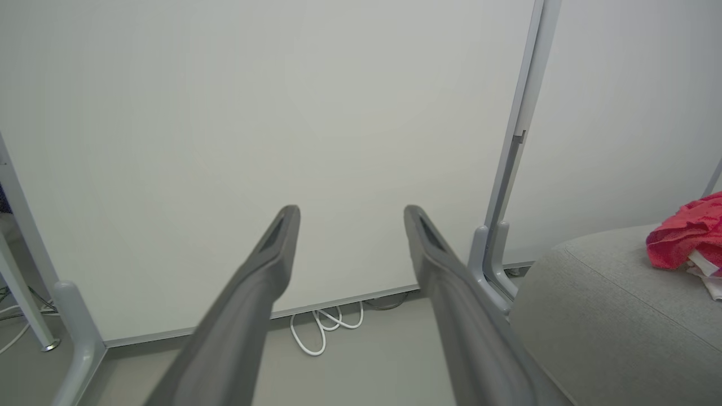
distance camera the spot at pixel [227, 332] Approx. 60 mm.
Tell me how far into the scene the pale wall panel near [226, 113] sits, measured from the camera. Approx. 482 mm.
Estimate the distance between the camera and the spot at pixel [558, 65]. Approx. 643 mm.
Judging from the image, how far is the spot at pixel [227, 332] from the pale wall panel near [226, 113]? Approx. 499 mm.
Hey, which is nearer the camera, the spot at pixel [612, 309] or the spot at pixel [390, 319]? The spot at pixel [612, 309].
Taking depth into account, what's the distance between the spot at pixel [558, 65] and the spot at pixel [587, 359]? Approx. 623 mm.
Please compute the straight-line distance between the spot at pixel [612, 309] and the spot at pixel [437, 179]. Approx. 390 mm.
How far does the spot at pixel [608, 207] lie from the point of view of this shot? Approx. 917 mm.
